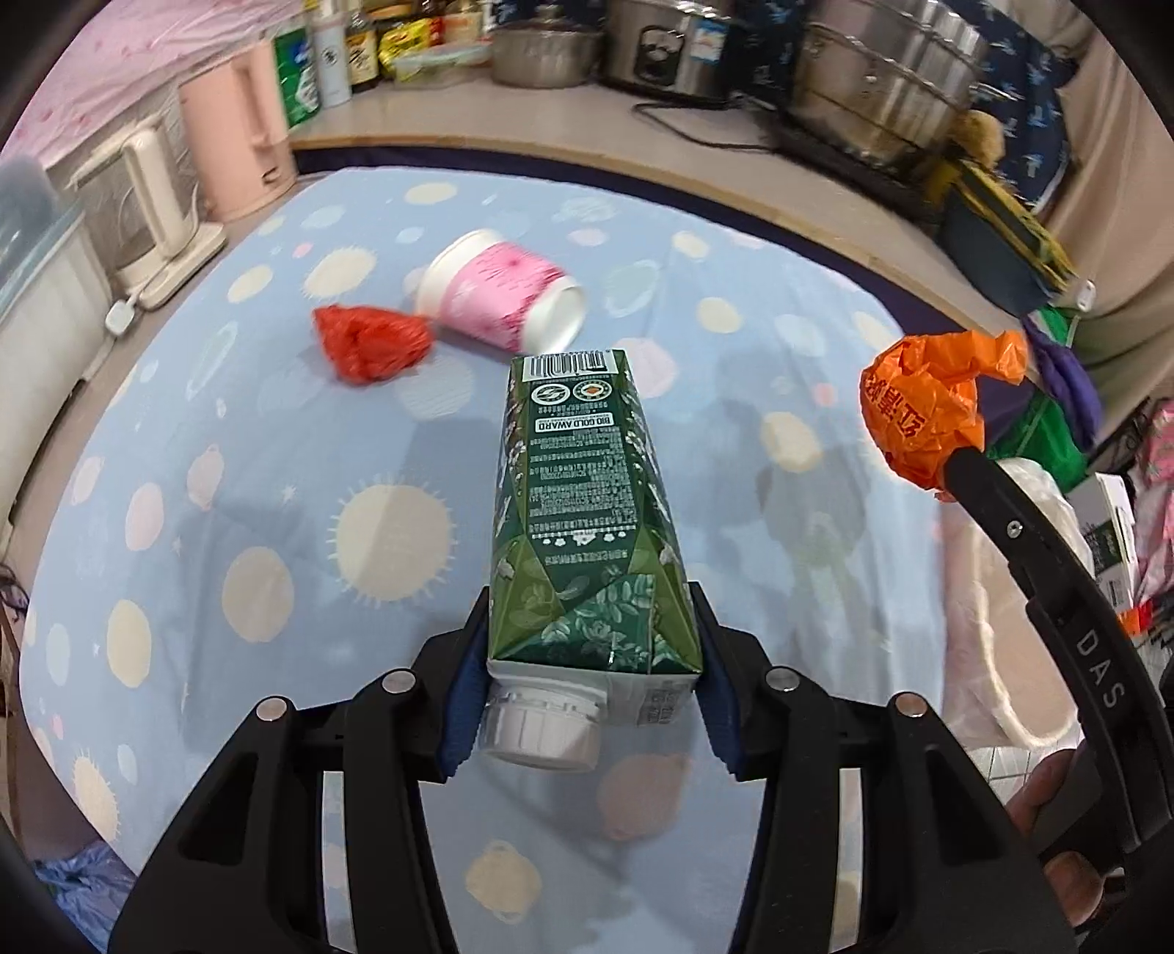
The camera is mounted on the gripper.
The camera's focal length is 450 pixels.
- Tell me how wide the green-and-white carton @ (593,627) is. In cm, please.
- Roughly 4.2 cm.
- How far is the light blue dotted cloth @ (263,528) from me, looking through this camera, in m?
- Roughly 0.199 m.
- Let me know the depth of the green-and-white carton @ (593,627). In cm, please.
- Roughly 8.6 cm.
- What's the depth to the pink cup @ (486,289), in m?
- Roughly 0.235 m.
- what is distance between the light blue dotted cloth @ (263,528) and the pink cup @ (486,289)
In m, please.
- Roughly 0.184 m.
